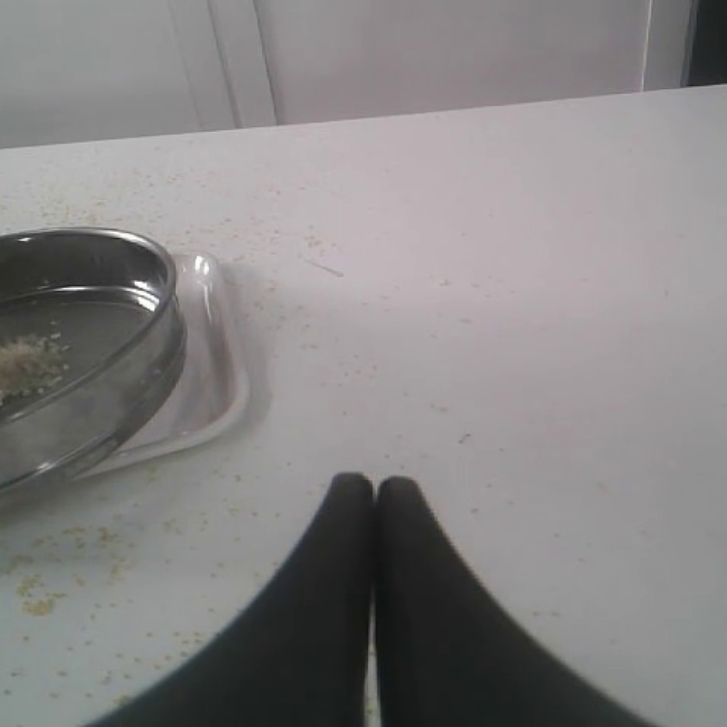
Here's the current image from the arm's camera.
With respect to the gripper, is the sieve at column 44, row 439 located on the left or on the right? left
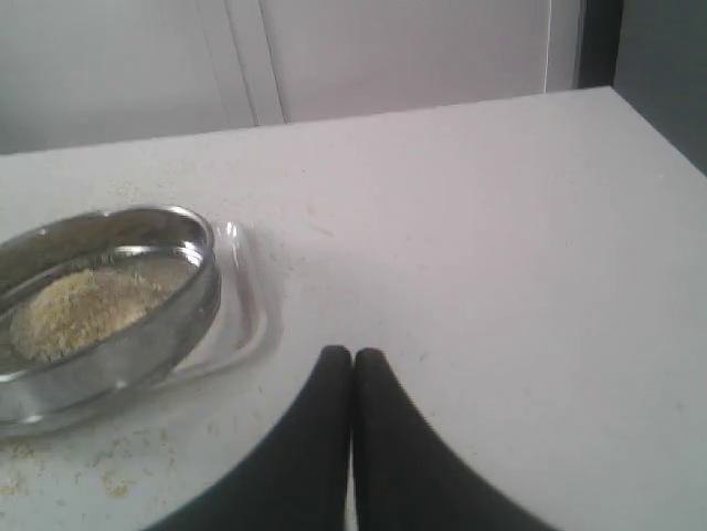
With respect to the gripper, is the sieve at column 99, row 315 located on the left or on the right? left
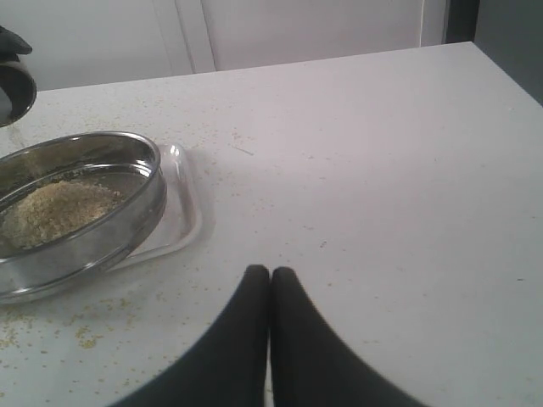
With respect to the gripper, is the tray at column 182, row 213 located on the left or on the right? left
